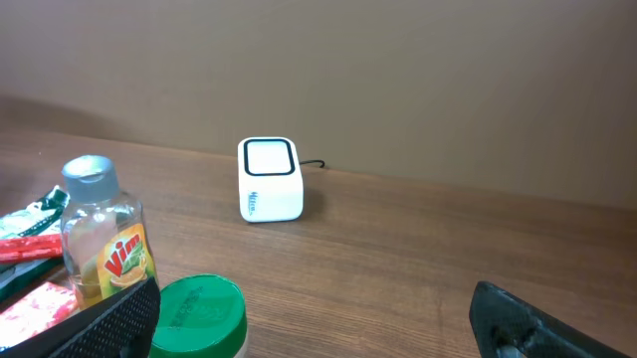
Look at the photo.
Suppose a camera move to centre the green lid is too small. Which side of centre will the green lid still be on, left or right? -> left
A person stands in front of the camera, facing it. Which of their hands, left or right, is nearer to the green lid? -> right
Which side edge of the frame is the bottle located at x=109, y=263 farthest from: right or left? -> right
